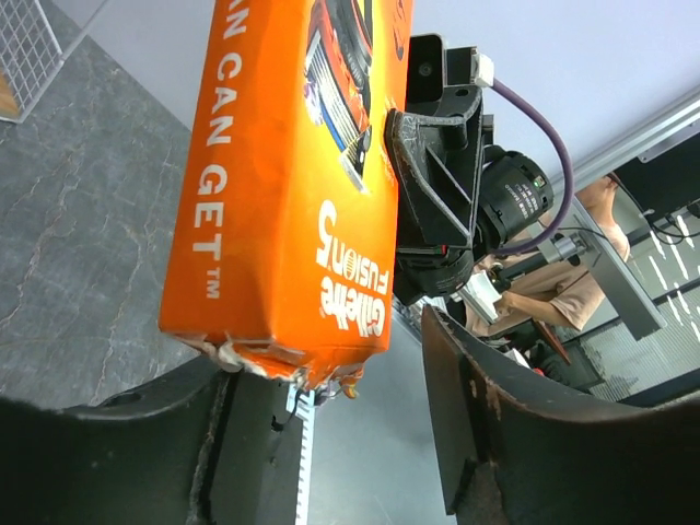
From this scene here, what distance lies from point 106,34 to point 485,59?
50.3cm

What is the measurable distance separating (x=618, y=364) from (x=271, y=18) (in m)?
4.508

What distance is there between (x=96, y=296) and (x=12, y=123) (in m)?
0.173

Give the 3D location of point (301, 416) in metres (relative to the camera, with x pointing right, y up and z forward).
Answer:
(-0.059, -0.161, 0.453)

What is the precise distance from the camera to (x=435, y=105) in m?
0.245

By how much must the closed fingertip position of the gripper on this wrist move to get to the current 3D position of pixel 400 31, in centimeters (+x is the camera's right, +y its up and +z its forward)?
(1.9, 10.9, 1.6)

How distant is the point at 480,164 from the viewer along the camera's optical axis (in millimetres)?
250

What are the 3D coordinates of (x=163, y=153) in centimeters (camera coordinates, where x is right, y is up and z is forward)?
(-23.3, 13.3, 51.4)

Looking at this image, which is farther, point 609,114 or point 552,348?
point 552,348

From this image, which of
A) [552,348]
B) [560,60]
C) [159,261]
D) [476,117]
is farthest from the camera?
[552,348]

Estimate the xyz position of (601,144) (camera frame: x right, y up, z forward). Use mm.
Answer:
(390, 190, 677)

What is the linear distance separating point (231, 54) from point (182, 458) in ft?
0.241

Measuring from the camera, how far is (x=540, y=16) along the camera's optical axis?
56.7cm

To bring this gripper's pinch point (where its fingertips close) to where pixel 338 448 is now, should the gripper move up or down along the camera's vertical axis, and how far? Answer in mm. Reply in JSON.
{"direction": "down", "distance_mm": 187}

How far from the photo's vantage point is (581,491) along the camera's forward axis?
0.174ft

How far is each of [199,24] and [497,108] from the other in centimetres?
43.2

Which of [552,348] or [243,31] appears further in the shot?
[552,348]

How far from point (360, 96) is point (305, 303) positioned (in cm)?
6.7

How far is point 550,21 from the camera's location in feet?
1.871

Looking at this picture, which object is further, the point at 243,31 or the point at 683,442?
the point at 243,31

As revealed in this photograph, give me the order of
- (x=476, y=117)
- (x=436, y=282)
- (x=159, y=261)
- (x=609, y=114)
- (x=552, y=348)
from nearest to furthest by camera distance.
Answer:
(x=476, y=117) < (x=436, y=282) < (x=159, y=261) < (x=609, y=114) < (x=552, y=348)

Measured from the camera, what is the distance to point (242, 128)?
3.13 inches

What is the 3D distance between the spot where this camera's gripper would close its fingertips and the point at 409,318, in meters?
0.718

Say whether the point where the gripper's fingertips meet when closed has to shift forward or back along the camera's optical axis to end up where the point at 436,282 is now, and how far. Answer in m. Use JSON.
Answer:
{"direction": "forward", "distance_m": 0.164}

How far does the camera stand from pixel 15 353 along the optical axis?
0.271m

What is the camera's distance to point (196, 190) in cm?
8.0

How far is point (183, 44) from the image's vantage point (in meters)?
0.563
